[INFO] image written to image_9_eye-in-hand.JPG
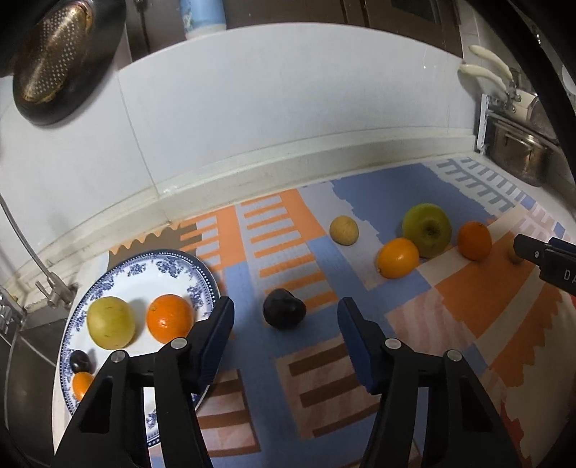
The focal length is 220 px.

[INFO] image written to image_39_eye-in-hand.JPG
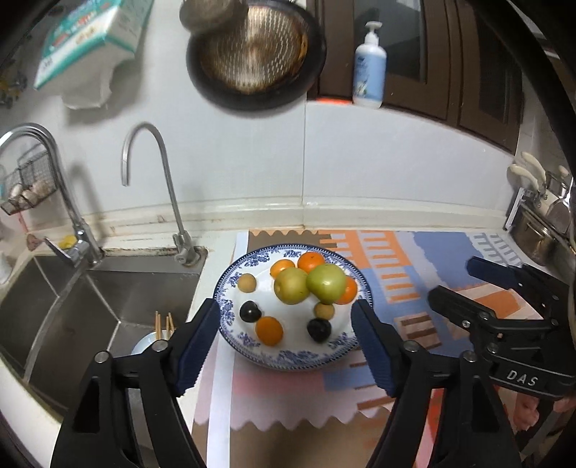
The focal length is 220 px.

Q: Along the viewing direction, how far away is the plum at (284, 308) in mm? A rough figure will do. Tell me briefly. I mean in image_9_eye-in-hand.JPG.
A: 143 millimeters.
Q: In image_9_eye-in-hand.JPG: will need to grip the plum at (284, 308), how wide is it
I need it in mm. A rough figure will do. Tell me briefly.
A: Around 29 millimeters across.
